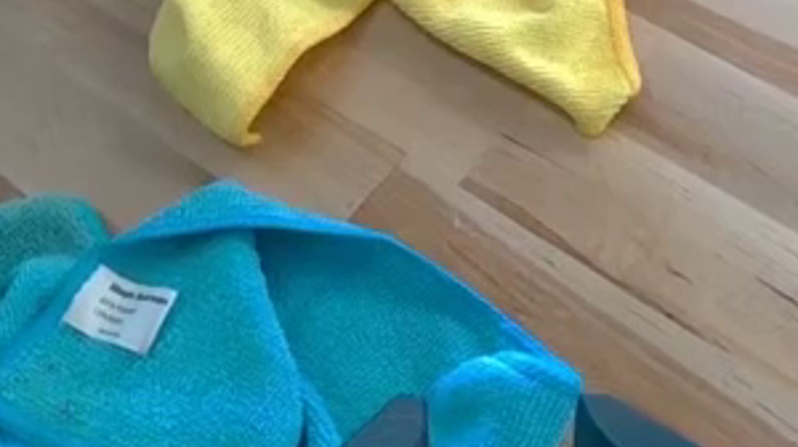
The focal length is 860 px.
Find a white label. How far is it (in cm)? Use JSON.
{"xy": [118, 309], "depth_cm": 25.2}
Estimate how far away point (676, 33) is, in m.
0.296
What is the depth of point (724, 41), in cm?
29.3
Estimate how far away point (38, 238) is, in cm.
27.2
